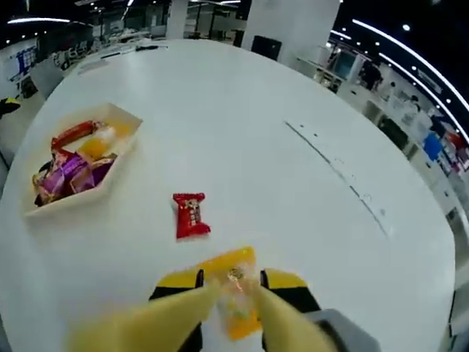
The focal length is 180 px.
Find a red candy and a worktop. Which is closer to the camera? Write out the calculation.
Red candy: pixel (190, 216), depth ≈ 15.4 cm
Worktop: pixel (245, 164), depth ≈ 22.6 cm
Comparison: 15.4 < 22.6
Closer to the camera: red candy
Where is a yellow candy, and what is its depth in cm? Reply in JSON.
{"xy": [234, 301], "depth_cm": 11.5}
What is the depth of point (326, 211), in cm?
20.3
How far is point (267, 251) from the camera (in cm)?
15.9
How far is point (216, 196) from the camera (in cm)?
18.8
